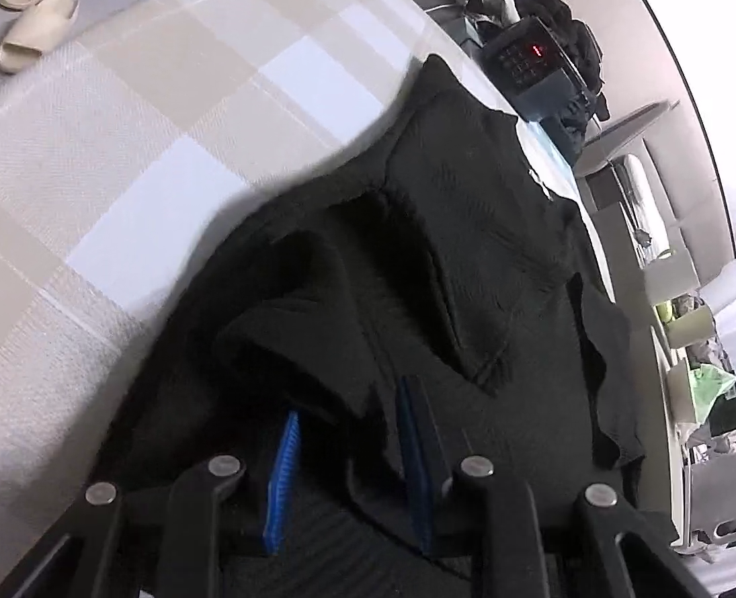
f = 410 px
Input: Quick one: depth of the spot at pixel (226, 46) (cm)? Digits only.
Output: 20.6
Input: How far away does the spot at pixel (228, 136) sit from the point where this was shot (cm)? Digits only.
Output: 18.5
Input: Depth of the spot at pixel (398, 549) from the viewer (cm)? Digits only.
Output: 15.9
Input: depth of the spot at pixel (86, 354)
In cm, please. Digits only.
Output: 11.1
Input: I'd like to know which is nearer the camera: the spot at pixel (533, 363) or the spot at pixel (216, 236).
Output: spot at pixel (216, 236)
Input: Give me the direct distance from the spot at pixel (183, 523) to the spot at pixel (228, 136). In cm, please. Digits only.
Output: 17.7
